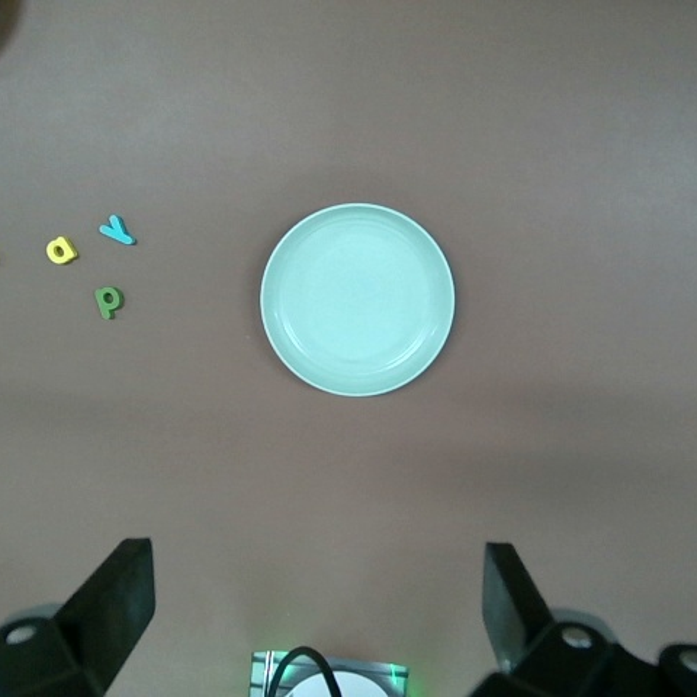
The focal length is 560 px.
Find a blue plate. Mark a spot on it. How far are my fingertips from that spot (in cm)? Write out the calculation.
Where the fingertips would meet: at (323, 555), depth ≈ 16.4 cm
Blue plate: at (359, 286), depth ≈ 59.1 cm
Ahead = object depth − fingertip depth = 59.1 − 16.4 = 42.7 cm
Right of the fingertips ≈ 0.9 cm
Down from the fingertips ≈ -12.7 cm
Distance = √(ahead² + right² + down²) = √(42.7² + 0.9² + (-12.7)²) = 44.6 cm
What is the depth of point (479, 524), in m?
0.652
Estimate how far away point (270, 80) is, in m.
0.551
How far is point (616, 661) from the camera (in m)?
0.101
